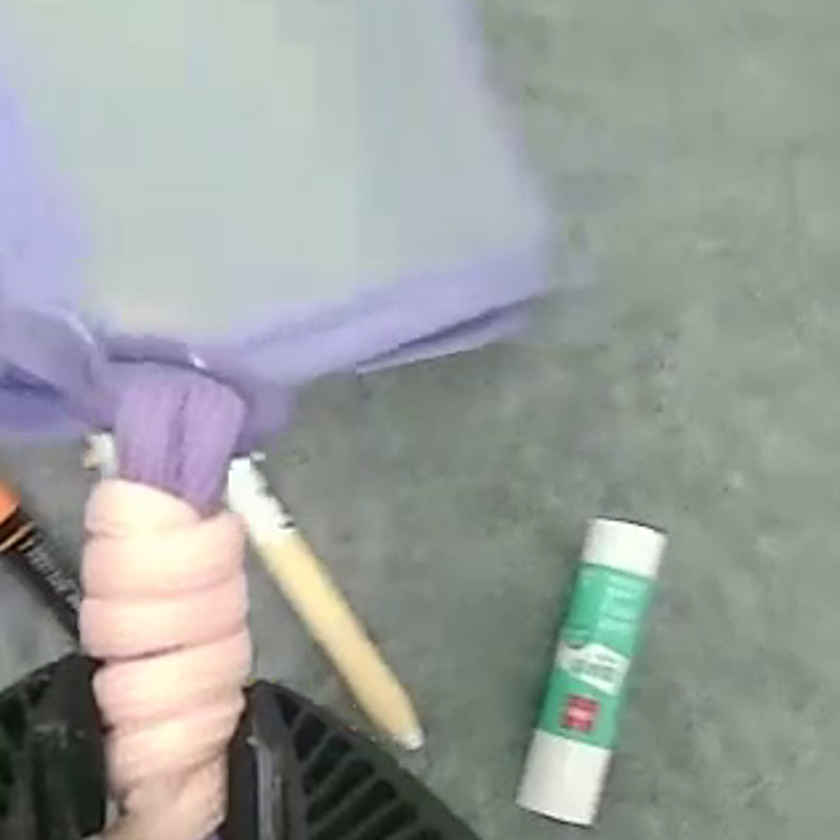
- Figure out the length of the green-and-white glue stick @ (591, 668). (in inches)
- Approx. 3.3 inches.
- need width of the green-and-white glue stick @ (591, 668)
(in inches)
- Approx. 0.8 inches.
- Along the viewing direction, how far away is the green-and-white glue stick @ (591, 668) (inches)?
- Approx. 12.7 inches.
